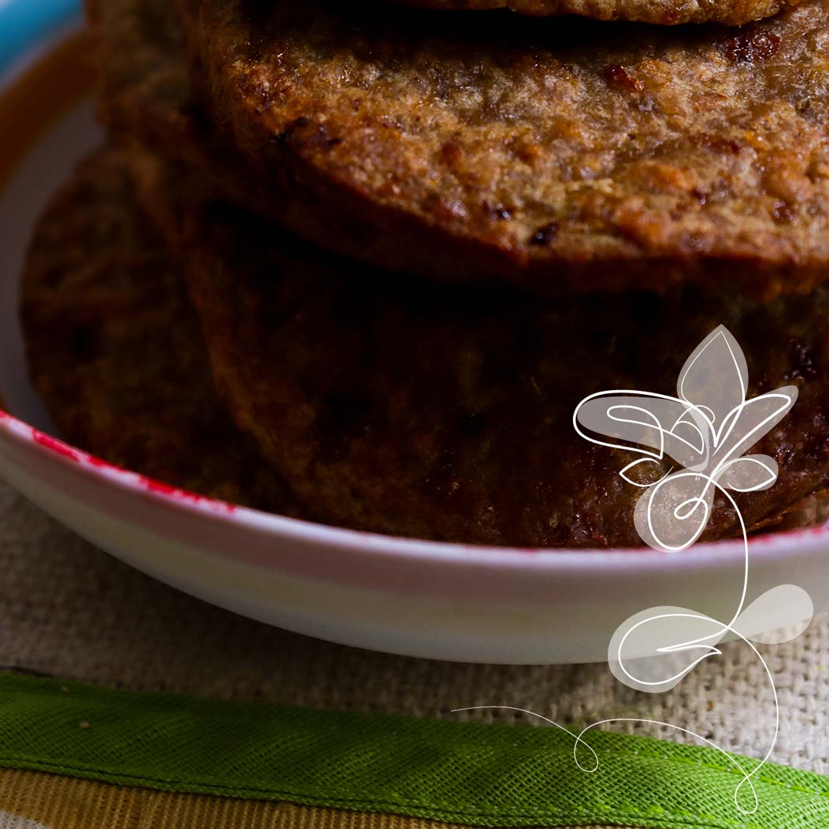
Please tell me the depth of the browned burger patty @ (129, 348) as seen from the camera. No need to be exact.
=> 31 centimetres
